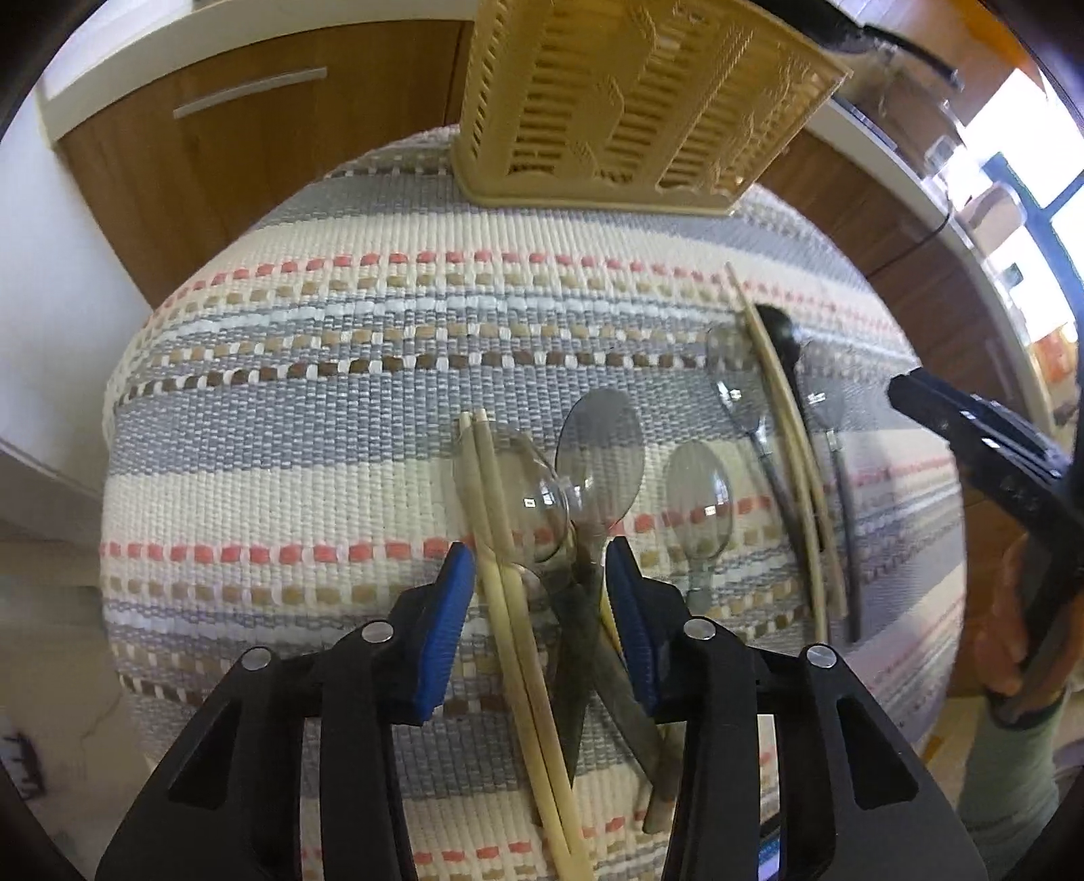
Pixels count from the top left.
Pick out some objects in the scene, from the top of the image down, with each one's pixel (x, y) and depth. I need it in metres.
1. metal spoon: [730, 398], 0.184 m
2. metal spoon: [824, 402], 0.204 m
3. metal spoon: [599, 457], 0.157 m
4. metal spoon: [699, 496], 0.164 m

